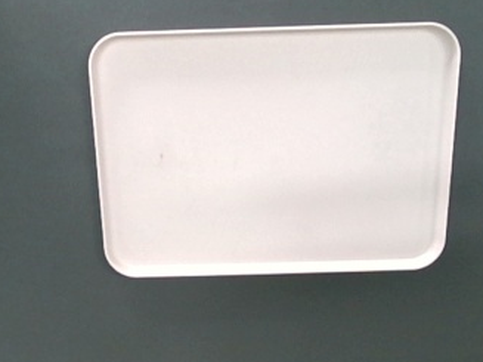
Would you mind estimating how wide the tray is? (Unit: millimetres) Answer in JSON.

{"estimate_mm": 254}

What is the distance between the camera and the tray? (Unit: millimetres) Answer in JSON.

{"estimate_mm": 581}

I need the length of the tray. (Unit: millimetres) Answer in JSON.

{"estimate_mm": 359}

